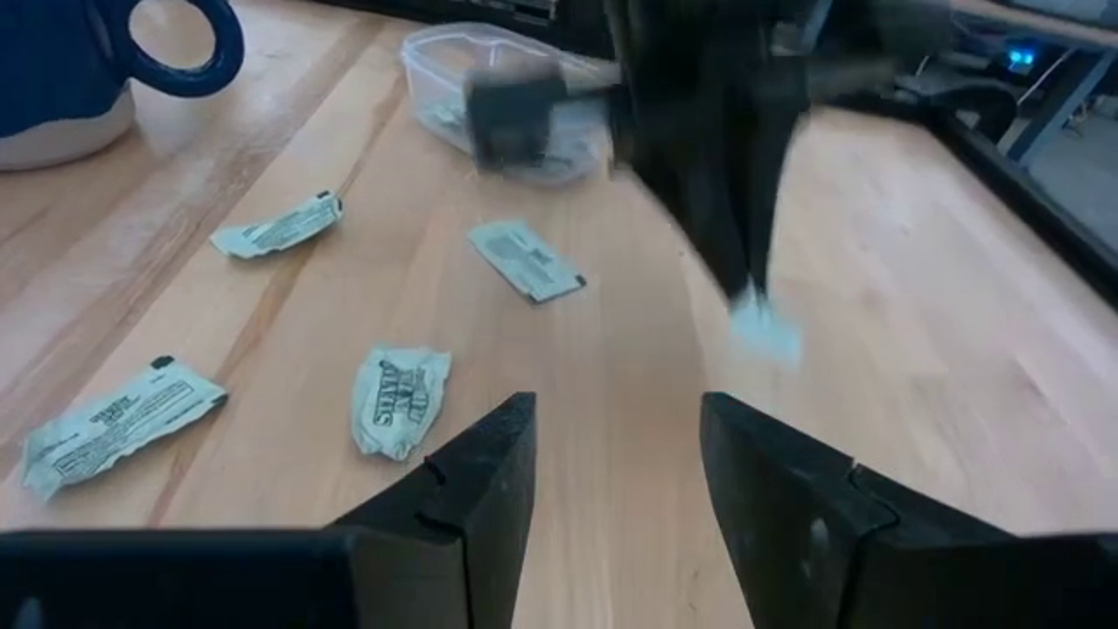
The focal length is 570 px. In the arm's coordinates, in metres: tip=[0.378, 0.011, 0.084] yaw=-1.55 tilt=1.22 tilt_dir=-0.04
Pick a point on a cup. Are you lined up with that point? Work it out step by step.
Cup: at (72, 53)
Going straight down, the gripper lands at: (543, 612)
Gap right in the picture ≈ -0.236 m
Gap up in the picture ≈ 0.205 m
Picture right, in the arm's axes = (cos(yaw), sin(yaw)) = (cos(-1.55), sin(-1.55)) = (0.021, -1.000)
Picture up, in the arm's axes = (-sin(yaw), cos(yaw)) = (1.000, 0.021)
Move = gap right × picture right + gap up × picture up = -0.236 × (0.021, -1.000) + 0.205 × (1.000, 0.021) = (0.200, 0.240) m
Target = tip + move = (0.378, 0.011) + (0.200, 0.240) = (0.578, 0.251) m
Length of the move = √(0.200² + 0.240²) = 0.312 m
Lined up (within 0.02 m)? 0.312 ≥ 0.02, so no
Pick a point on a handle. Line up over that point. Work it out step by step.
Handle: at (184, 81)
Going straight down, the gripper lands at: (543, 612)
Gap right in the picture ≈ -0.213 m
Gap up in the picture ≈ 0.245 m
Picture right, in the arm's axes = (cos(yaw), sin(yaw)) = (cos(-1.55), sin(-1.55)) = (0.021, -1.000)
Picture up, in the arm's axes = (-sin(yaw), cos(yaw)) = (1.000, 0.021)
Move = gap right × picture right + gap up × picture up = -0.213 × (0.021, -1.000) + 0.245 × (1.000, 0.021) = (0.241, 0.218) m
Target = tip + move = (0.378, 0.011) + (0.241, 0.218) = (0.619, 0.229) m
Length of the move = √(0.241² + 0.218²) = 0.325 m
Lined up to begin with (within 0.02 m)? 0.325 ≥ 0.02, so no
